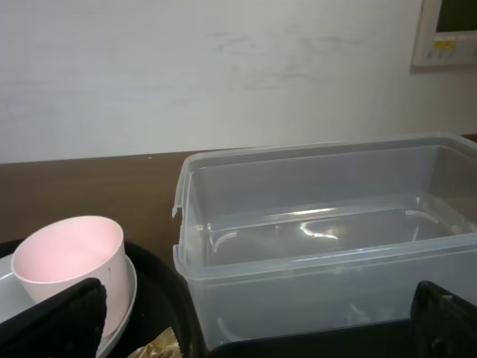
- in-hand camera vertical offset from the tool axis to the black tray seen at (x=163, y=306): Down 16.0 cm
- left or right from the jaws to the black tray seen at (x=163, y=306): Left
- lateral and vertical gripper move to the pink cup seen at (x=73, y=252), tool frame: Left 15.7 cm; down 10.0 cm
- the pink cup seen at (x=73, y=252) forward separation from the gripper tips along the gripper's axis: 14.9 cm
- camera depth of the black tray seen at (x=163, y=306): 29.6 cm
